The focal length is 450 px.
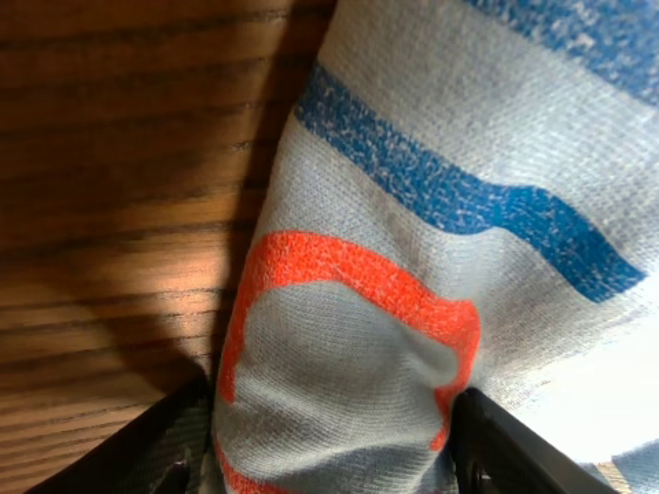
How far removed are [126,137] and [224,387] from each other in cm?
4.7

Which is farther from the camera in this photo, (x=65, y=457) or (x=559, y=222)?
(x=65, y=457)

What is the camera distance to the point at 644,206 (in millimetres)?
66

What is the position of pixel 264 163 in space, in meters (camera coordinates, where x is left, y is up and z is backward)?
(0.011, 0.013, -0.073)

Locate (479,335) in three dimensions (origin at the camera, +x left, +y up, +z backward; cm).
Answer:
(-2.8, -1.6, -8.3)

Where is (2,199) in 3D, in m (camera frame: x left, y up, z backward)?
(0.047, 0.007, -0.064)

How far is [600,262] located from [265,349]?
5.7 cm

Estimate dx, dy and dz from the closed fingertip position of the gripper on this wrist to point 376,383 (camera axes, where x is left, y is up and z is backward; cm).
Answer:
(-0.9, 1.0, 1.7)

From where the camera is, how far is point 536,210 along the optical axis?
7.0cm

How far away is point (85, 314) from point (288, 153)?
0.152 ft

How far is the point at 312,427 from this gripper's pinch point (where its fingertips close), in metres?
0.02

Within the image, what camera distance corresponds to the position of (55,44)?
56 mm

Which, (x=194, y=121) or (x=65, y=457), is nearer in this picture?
(x=194, y=121)

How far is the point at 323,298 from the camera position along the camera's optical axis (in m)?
0.07

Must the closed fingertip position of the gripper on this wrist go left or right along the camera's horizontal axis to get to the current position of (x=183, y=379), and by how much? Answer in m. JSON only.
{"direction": "left", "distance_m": 0.030}

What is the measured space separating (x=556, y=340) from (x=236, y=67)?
0.07 metres

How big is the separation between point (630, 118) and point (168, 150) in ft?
0.22

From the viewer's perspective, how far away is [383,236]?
70 mm

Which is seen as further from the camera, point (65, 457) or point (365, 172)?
point (65, 457)

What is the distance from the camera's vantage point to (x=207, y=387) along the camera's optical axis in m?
0.09

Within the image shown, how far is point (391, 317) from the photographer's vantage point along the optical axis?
0.08 meters

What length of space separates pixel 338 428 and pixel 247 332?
23 millimetres

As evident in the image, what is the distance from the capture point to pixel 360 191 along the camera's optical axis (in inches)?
2.64

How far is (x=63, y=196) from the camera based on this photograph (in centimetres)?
6.6
